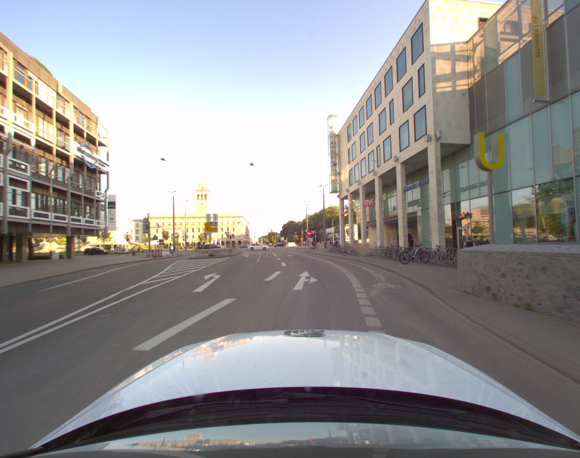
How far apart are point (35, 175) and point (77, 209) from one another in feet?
23.2

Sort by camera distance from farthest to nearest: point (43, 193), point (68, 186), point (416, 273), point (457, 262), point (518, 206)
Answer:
point (68, 186), point (43, 193), point (518, 206), point (416, 273), point (457, 262)

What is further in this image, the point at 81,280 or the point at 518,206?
the point at 518,206

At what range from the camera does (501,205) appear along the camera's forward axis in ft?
56.7

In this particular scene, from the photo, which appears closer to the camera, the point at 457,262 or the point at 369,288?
the point at 457,262

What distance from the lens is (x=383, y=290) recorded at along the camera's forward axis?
7.04 m

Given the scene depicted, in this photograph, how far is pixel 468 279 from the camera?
5.98 metres

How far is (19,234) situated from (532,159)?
4662 centimetres

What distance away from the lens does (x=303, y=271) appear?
39.8 ft

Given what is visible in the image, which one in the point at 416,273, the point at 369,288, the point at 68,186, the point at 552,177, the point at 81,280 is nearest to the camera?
the point at 369,288

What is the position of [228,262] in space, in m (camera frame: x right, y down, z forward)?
(-4.52, 2.46, 18.80)

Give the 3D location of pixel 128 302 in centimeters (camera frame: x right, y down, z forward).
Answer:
(-379, 173, 603)

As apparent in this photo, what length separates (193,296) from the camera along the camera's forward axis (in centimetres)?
665

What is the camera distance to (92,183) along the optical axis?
36.6 m

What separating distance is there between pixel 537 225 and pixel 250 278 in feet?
58.5

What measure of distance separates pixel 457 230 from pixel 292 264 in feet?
51.1

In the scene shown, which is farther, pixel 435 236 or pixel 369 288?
pixel 435 236

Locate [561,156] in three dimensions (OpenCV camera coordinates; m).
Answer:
(15.52, -4.05, 13.62)

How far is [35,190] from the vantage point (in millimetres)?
26755

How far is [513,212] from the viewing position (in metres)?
16.4

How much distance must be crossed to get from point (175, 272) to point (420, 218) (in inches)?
976

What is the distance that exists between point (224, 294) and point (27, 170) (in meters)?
29.6

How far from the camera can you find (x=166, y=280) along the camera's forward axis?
9.58 m
